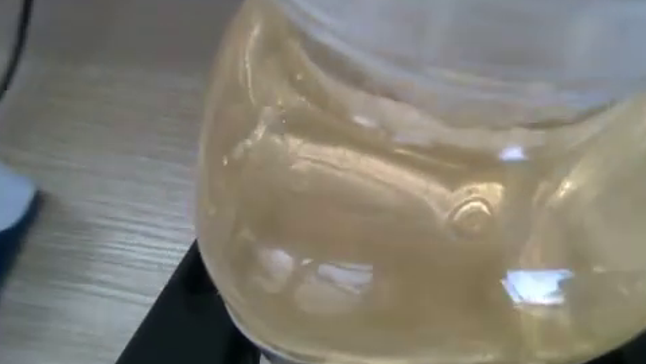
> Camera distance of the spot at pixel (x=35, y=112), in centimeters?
26.6 centimeters
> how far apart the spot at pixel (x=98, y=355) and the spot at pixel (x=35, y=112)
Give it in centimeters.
15.2 centimeters
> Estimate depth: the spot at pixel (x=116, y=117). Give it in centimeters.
26.1 centimeters
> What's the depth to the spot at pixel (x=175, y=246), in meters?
0.223 meters
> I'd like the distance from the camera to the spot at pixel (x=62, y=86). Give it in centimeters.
27.4 centimeters
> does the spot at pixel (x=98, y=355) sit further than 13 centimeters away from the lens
yes
